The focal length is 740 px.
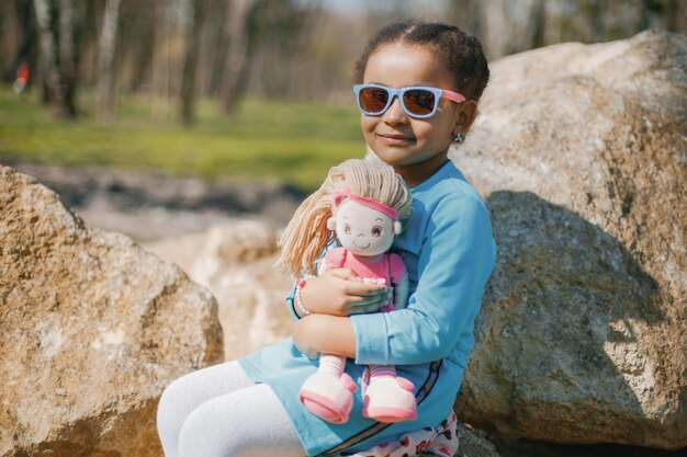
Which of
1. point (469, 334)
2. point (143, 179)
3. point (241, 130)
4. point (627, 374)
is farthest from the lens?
point (241, 130)

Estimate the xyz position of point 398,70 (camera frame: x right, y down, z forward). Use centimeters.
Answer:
(17, -48, 226)

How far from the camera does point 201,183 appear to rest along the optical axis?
10.9 meters

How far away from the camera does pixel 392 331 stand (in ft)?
6.59

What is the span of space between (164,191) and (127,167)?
70.1 inches

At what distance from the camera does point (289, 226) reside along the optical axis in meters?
2.26

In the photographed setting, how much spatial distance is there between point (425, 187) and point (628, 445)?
1.91 m

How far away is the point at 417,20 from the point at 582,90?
1.28m

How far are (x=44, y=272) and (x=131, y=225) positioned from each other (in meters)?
5.17

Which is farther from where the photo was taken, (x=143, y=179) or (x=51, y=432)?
(x=143, y=179)

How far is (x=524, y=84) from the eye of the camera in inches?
148

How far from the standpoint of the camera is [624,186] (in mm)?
3121

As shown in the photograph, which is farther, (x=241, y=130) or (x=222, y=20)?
(x=222, y=20)

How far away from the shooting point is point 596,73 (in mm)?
3707

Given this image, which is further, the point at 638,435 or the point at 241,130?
the point at 241,130

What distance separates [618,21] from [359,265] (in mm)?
28264

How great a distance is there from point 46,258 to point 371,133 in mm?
1529

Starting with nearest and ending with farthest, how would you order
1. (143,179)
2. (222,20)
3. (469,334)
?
(469,334), (143,179), (222,20)

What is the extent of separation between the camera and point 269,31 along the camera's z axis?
41938 millimetres

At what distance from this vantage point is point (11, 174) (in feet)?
10.0

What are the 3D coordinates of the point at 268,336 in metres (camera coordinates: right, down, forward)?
(-0.46, 0.66, 4.49)

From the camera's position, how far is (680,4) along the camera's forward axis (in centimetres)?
639

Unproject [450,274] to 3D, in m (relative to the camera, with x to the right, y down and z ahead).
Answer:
(0.30, 0.13, 2.04)
